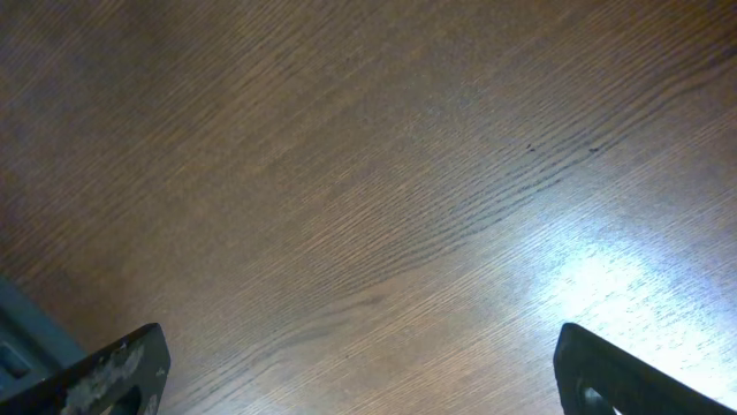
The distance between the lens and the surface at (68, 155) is 272 mm.
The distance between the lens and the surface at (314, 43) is 250 mm.
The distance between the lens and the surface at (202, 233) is 284 mm.
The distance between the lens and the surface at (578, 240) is 279 mm.
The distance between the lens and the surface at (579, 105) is 256 mm.
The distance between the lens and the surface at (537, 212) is 275 mm.
